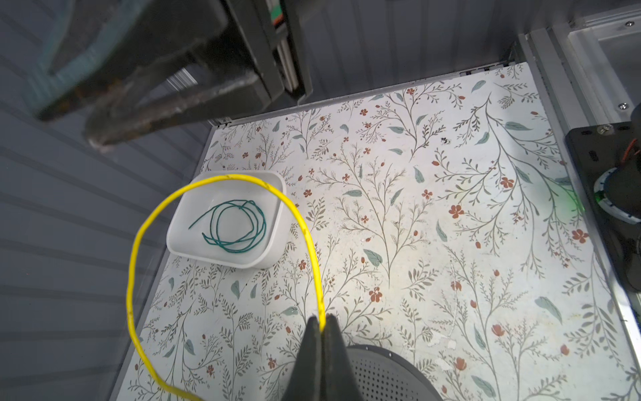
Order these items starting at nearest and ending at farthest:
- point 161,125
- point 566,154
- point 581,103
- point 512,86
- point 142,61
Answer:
1. point 142,61
2. point 161,125
3. point 566,154
4. point 581,103
5. point 512,86

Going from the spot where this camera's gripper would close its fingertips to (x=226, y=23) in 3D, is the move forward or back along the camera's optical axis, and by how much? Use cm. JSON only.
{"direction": "back", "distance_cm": 2.0}

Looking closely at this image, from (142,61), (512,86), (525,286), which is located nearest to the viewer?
(142,61)

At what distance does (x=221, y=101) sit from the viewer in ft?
0.34

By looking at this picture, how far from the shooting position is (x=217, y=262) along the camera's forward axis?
36.2 centimetres

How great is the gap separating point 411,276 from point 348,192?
0.16 m

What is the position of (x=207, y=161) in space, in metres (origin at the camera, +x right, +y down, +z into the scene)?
(-0.299, -0.097, 0.590)

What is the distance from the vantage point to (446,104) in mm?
405

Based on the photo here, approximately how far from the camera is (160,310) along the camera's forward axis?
448 millimetres

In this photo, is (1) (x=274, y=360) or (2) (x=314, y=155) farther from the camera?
(2) (x=314, y=155)

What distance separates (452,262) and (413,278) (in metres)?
0.06

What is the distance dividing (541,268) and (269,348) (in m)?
0.38

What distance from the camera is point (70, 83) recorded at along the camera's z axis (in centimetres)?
7.4

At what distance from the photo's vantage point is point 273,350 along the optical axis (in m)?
0.34

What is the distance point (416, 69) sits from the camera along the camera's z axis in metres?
0.49

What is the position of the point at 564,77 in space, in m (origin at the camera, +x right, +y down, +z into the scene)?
(0.378, -0.179, 0.350)

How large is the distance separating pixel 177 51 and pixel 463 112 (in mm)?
439

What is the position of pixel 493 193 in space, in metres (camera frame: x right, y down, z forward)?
(0.246, -0.010, 0.321)

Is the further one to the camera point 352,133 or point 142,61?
point 352,133

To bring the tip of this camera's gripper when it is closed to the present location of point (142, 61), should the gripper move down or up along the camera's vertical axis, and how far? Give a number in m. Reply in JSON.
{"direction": "up", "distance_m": 0.094}

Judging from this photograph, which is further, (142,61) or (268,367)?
(268,367)

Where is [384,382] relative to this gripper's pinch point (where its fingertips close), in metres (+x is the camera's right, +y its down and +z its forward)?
(0.065, 0.120, 0.132)

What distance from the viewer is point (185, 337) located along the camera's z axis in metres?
0.40

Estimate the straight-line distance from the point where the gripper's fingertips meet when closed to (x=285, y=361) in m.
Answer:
0.29

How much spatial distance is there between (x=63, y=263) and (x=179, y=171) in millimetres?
273

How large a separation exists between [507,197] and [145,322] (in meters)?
0.67

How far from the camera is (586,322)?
23.9cm
